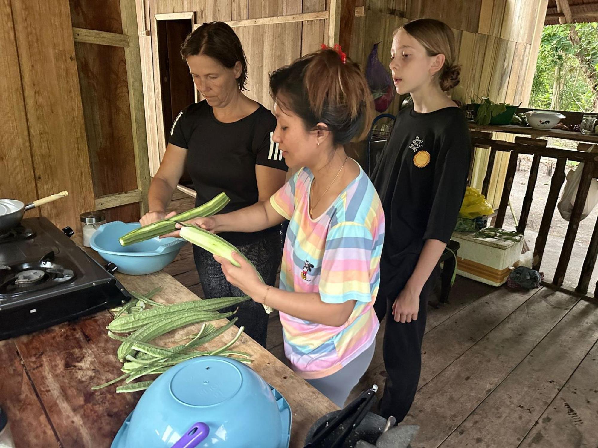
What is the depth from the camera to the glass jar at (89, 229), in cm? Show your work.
Edges: (89, 211), (89, 247)
Actual span parallel to the image plane: about 17.9 cm
Apparent span = 247 - 211 = 36 px
Focal length: about 410 px
Depth = focal length * actual span / apparent span = 410 * 17.9 / 36 = 203.9 cm
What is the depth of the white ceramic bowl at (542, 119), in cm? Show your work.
Edges: (524, 114), (565, 116)
Actual span parallel to the image plane: about 40.4 cm
Apparent span = sqrt((565 - 524)^2 + (116 - 114)^2) = 41 px
Depth = focal length * actual span / apparent span = 410 * 40.4 / 41 = 404.0 cm
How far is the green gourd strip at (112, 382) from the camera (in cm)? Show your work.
Edges: (92, 390), (128, 374)
Actual span parallel to the image plane: about 11.0 cm
Apparent span = sqrt((128 - 92)^2 + (390 - 374)^2) = 39 px
Depth = focal length * actual span / apparent span = 410 * 11.0 / 39 = 115.6 cm
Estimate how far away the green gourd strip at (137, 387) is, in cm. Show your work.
Edges: (115, 389), (150, 384)
Actual span parallel to the image plane: about 9.5 cm
Apparent span = sqrt((150 - 115)^2 + (389 - 384)^2) = 35 px
Depth = focal length * actual span / apparent span = 410 * 9.5 / 35 = 111.3 cm
